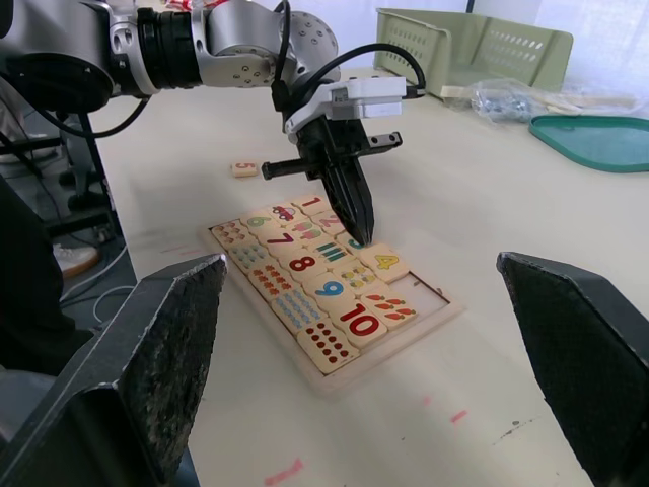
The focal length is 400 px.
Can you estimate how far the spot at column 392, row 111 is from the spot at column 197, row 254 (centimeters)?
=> 19.3 cm
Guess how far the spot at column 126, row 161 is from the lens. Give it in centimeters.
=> 46.5 cm
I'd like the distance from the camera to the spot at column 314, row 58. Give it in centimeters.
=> 31.9 cm
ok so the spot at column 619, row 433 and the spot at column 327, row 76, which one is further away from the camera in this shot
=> the spot at column 327, row 76
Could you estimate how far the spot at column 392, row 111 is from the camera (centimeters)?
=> 27.5 cm
